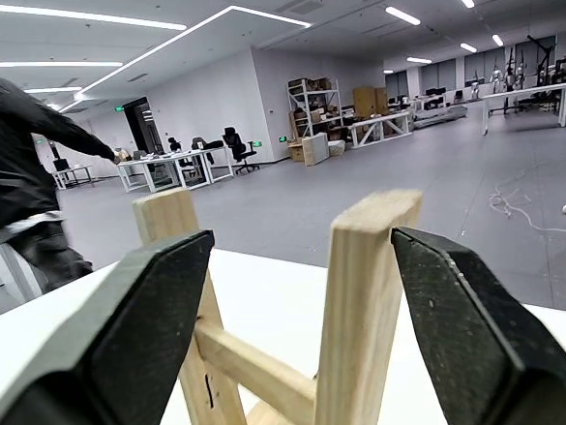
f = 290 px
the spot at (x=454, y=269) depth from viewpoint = 6.3 cm.
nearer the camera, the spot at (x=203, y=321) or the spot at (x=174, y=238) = The spot at (x=174, y=238).
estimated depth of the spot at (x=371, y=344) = 10.0 cm.
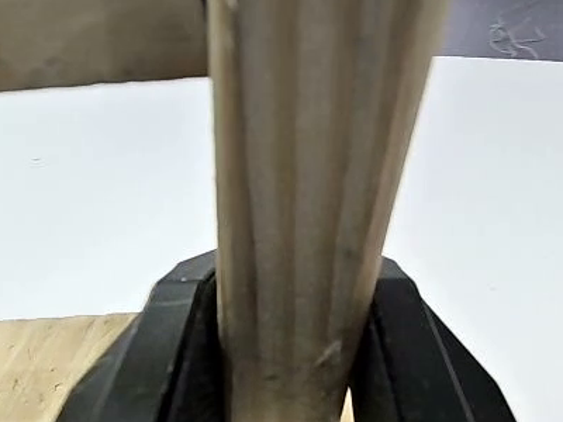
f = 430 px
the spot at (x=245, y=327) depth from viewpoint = 6.4 cm.
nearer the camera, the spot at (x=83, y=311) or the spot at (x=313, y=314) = The spot at (x=313, y=314).
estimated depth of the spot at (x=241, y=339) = 6.5 cm.
